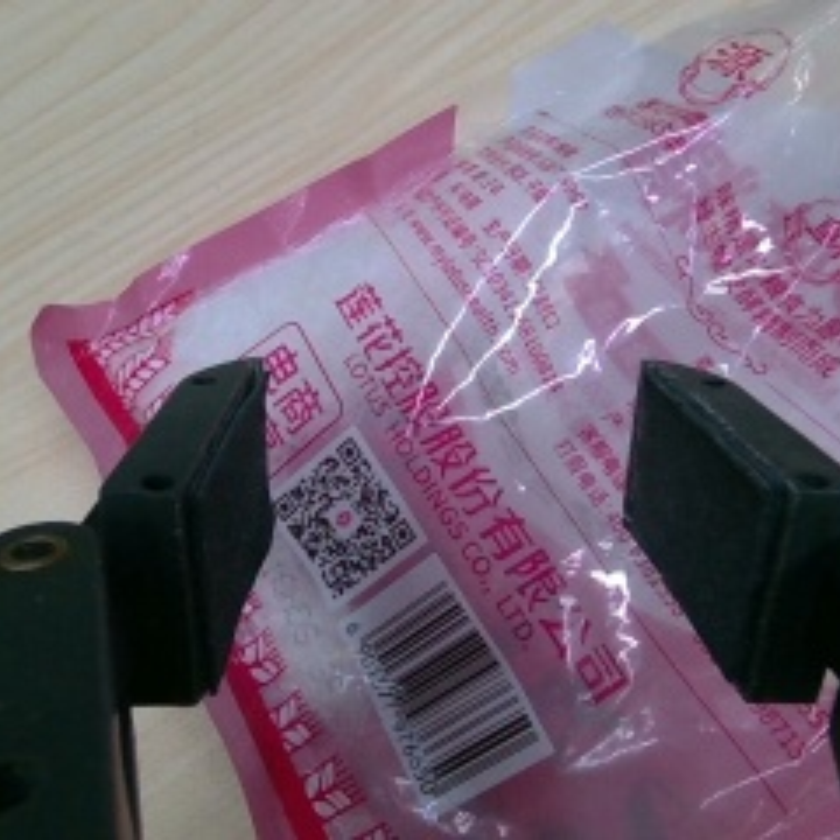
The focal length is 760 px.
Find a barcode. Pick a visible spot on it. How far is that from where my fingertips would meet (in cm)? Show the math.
Where the fingertips would meet: pixel (470, 434), depth ~ 11.2 cm
Barcode: pixel (467, 733), depth ~ 12.1 cm
Forward = object depth - fingertip depth = 12.1 - 11.2 = 0.9 cm
Right of the fingertips ~ 0.0 cm
Down from the fingertips ~ 4.8 cm
Straight-line distance = sqrt(forward**2 + right**2 + down**2) = sqrt(0.9**2 + 0.0**2 + 4.8**2) = 4.9 cm
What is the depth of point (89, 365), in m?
0.158
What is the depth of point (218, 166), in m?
0.194
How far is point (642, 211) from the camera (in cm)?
14.0
